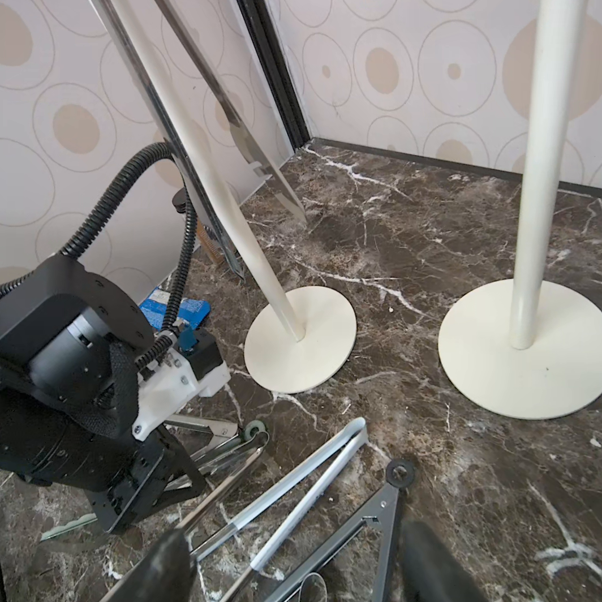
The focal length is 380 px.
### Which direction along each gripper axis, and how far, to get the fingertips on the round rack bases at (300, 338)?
0.4 centimeters right, 11.7 centimeters down, 32.4 centimeters forward

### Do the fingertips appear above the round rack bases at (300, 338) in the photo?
no

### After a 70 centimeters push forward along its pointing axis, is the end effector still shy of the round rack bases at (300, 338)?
no

